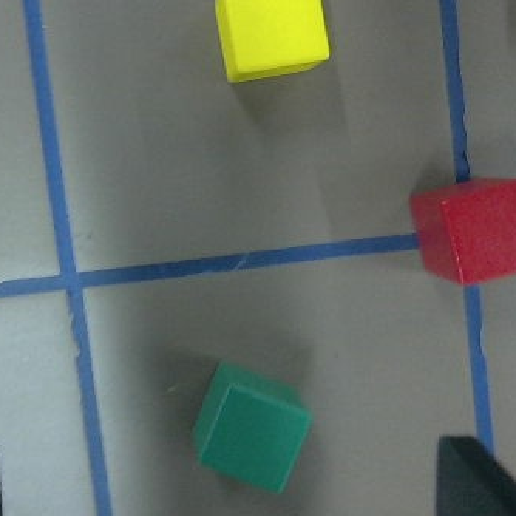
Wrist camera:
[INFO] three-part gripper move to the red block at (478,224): Right 15.7 centimeters, up 1.9 centimeters, forward 22.8 centimeters.
